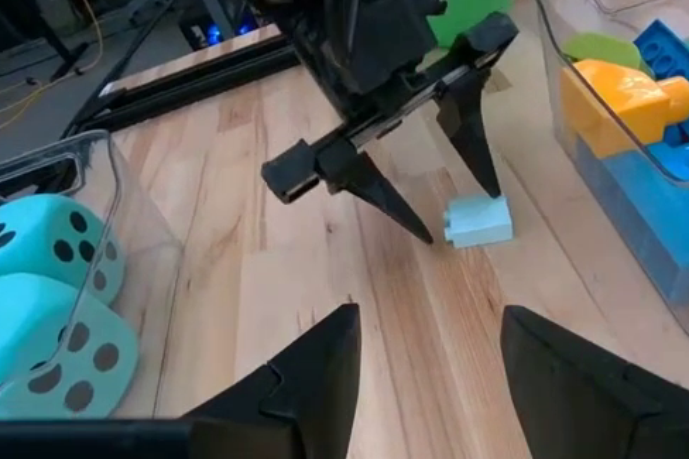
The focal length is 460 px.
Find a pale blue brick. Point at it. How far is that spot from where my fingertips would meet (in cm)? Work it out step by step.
Where the fingertips would meet: pixel (436, 329), depth ~ 11.0 cm
Pale blue brick: pixel (476, 219), depth ~ 30.3 cm
Forward = object depth - fingertip depth = 30.3 - 11.0 = 19.3 cm
Right of the fingertips ~ 4.4 cm
Down from the fingertips ~ -3.9 cm
Distance = sqrt(forward**2 + right**2 + down**2) = sqrt(19.3**2 + 4.4**2 + (-3.9)**2) = 20.2 cm
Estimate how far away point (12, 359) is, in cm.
23.4
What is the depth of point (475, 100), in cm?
28.7
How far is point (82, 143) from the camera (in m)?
0.339
